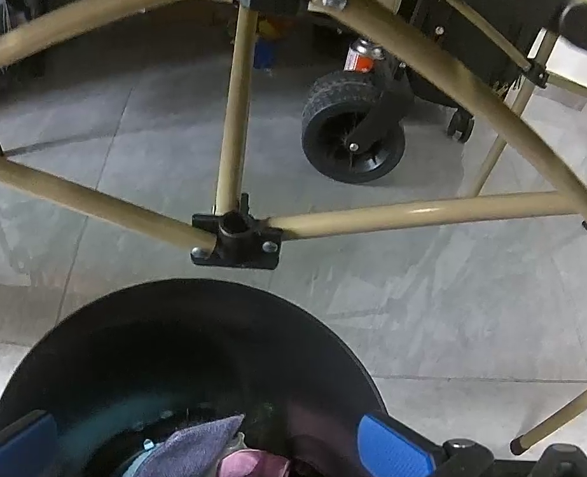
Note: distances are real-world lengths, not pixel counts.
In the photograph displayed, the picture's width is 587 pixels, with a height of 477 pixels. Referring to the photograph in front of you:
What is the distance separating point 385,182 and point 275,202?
0.716 feet

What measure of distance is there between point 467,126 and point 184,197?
637mm

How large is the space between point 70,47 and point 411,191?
0.840 meters

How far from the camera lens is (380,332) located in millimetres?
627

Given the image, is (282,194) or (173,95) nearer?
(282,194)

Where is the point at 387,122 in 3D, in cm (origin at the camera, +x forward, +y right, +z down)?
(70.6, 14.7, -17.8)

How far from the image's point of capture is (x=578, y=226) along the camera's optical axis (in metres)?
0.911

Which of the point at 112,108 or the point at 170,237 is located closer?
the point at 170,237

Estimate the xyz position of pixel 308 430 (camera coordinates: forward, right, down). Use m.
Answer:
(0.337, 0.014, 0.143)

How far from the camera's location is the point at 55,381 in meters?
0.256

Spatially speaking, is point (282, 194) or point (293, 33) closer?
point (282, 194)

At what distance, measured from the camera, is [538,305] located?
2.389ft

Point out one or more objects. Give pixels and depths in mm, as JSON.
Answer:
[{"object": "black round bin", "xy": [84, 356], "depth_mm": 274}, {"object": "black wheeled cart", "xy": [351, 127], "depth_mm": 756}]

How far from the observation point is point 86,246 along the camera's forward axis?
0.621 meters

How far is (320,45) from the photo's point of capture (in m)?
1.159

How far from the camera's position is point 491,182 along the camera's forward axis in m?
0.925

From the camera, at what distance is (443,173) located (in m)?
0.903

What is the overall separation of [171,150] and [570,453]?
777mm
